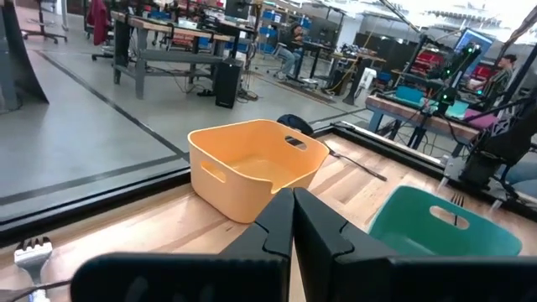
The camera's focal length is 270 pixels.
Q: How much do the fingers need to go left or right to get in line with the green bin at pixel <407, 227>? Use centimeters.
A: 18.5 cm right.
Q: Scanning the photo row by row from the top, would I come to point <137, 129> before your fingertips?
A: Yes.
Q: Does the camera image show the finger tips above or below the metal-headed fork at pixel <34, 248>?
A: Above.
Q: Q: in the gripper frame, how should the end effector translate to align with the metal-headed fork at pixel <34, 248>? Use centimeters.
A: 21.9 cm left, then 10.6 cm down.
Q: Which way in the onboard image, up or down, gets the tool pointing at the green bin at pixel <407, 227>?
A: Down.
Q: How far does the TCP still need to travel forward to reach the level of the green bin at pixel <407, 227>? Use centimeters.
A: 23.2 cm.
